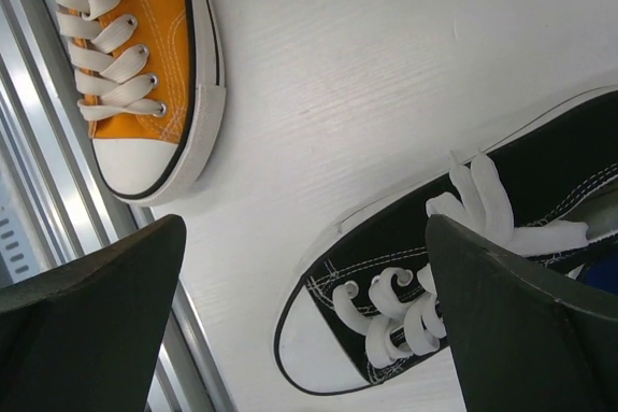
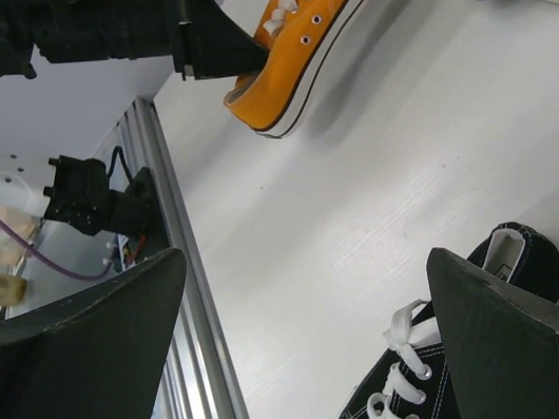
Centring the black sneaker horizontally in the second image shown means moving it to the left.
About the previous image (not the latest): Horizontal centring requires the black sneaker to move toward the left.
